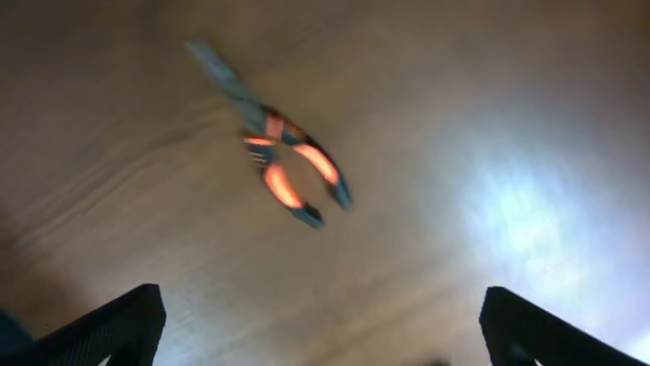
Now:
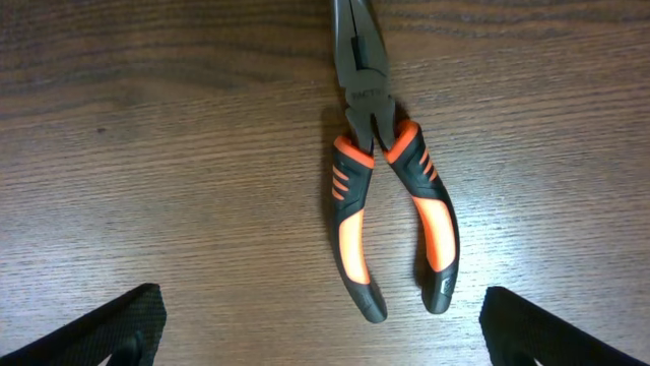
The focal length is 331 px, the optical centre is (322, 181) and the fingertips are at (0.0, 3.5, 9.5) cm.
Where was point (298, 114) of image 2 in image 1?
[225, 137]
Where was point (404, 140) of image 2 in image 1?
[276, 124]
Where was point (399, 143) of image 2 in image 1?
[275, 127]
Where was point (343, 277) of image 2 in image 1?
[287, 207]
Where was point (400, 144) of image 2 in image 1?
[275, 127]
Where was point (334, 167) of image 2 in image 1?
[251, 152]
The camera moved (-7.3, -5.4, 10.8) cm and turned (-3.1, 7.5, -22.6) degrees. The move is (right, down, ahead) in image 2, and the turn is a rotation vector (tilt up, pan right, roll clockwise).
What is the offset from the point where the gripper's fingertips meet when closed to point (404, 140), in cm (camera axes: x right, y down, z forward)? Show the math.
In image 1: (276, 124)
Lens distortion: small
Corrected for the turn = (276, 124) rotated by (3.1, -7.5, 22.6) degrees = (261, 82)
Disparity in x = 261 - 404 = -143 px
Pixels from centre = 261 - 322 = -61 px
Depth = (focal length × move right - pixels from centre × move ahead) / disparity = (331 × (-7.3) - (-61) × 10.8) / (-143) = (-2416.3 - (-658.8)) / (-143) = -1757.5 / (-143) = 12.3 cm
Right of the camera = (x - centre x) × depth / focal length = (404 - 322) × 12.3 / 331 = 3.0 cm
Down from the camera = (y - centre y) × depth / focal length = (140 - 181) × 12.3 / 331 = -1.5 cm
Offset = (right, down, depth) - fingertips = (3.0, -1.5, 12.3) - (0.0, 3.5, 9.5) = (3.0, -5.0, 2.8) cm
Between the fingers? no
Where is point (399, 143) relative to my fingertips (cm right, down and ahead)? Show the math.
In image 1: (275, 127)
Lens distortion: small
Corrected for the turn = (275, 127) rotated by (3.1, -7.5, 22.6) degrees = (259, 84)
Disparity in x = 259 - 399 = -140 px
Pixels from centre = 259 - 322 = -63 px
Depth = (focal length × move right - pixels from centre × move ahead) / disparity = (331 × (-7.3) - (-63) × 10.8) / (-140) = (-2416.3 - (-680.4)) / (-140) = -1735.9 / (-140) = 12.4 cm
Right of the camera = (x - centre x) × depth / focal length = (399 - 322) × 12.4 / 331 = 2.9 cm
Down from the camera = (y - centre y) × depth / focal length = (143 - 181) × 12.4 / 331 = -1.4 cm
Offset = (right, down, depth) - fingertips = (2.9, -1.4, 12.4) - (0.0, 3.5, 9.5) = (2.9, -4.9, 2.9) cm
Between the fingers? no
